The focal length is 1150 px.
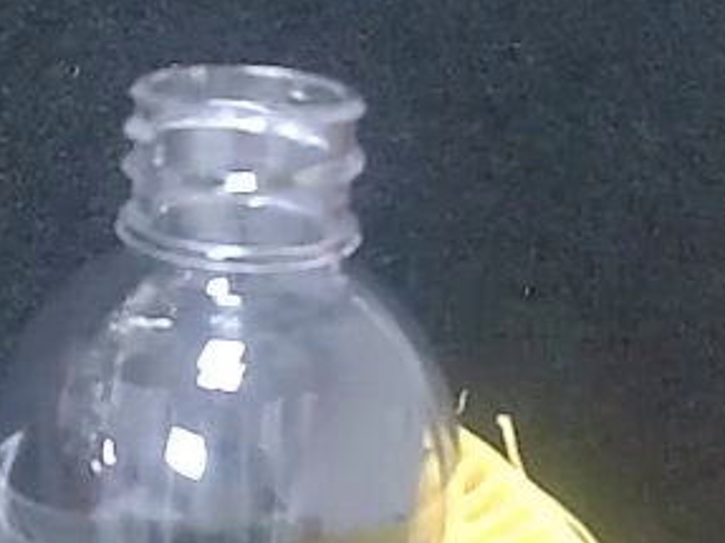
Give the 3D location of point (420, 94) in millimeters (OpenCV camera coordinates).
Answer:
(10, -32, 214)

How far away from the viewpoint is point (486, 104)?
8.58 inches

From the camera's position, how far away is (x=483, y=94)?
0.219 meters

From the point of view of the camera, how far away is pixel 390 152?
0.207m

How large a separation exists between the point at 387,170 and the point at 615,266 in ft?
0.143

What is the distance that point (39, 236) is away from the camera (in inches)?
7.08

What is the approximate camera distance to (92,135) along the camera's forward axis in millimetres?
190

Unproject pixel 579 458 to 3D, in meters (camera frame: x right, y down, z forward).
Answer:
(0.035, 0.030, 0.194)

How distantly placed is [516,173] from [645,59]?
0.133 ft

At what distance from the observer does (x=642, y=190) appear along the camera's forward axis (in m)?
0.221

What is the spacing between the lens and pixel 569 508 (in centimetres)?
18.9

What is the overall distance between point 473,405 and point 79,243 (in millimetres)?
69

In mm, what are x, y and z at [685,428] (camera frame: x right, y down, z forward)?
(53, 26, 203)

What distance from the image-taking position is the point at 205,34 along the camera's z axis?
205mm

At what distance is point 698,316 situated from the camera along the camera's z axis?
0.698 ft
